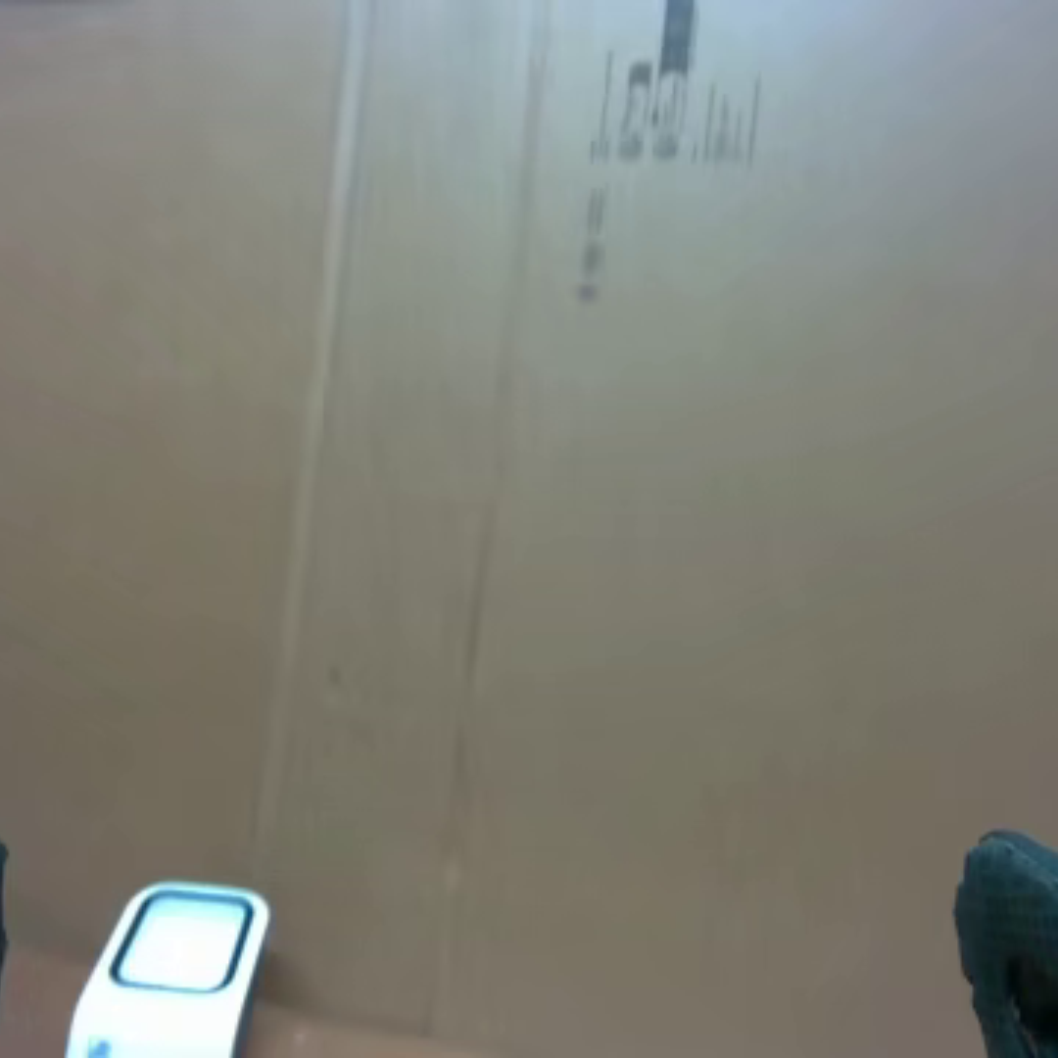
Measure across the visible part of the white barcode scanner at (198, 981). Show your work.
Real size ~ 9.0 cm
Edges: (102, 962), (252, 993)
Apparent size = sqrt((252 - 102)**2 + (993 - 962)**2) = 153 px
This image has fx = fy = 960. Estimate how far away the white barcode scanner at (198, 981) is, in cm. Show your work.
Depth = focal length * real size / apparent size = 960 * 9.0 / 153 = 56.5 cm
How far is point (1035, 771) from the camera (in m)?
0.566
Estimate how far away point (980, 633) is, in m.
0.575
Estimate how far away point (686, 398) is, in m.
0.622
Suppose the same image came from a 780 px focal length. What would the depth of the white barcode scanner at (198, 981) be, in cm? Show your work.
Depth = focal length * real size / apparent size = 780 * 9.0 / 153 = 45.9 cm
